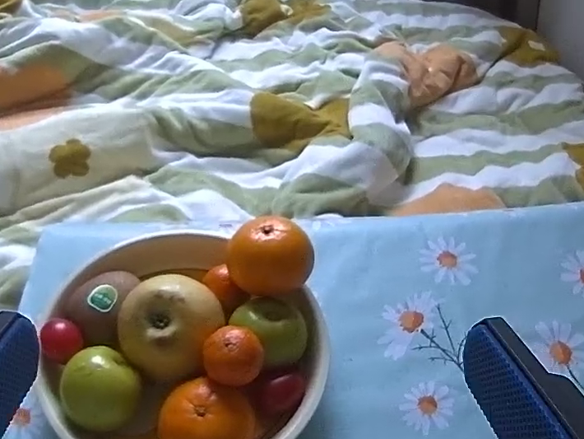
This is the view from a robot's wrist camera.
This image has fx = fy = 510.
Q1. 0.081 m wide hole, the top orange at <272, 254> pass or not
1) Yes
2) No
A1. 1

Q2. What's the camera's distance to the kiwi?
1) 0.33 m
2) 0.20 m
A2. 1

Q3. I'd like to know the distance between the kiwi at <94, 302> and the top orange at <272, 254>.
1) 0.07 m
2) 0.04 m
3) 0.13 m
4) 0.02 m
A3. 3

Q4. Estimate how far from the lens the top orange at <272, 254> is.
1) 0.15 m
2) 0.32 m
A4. 2

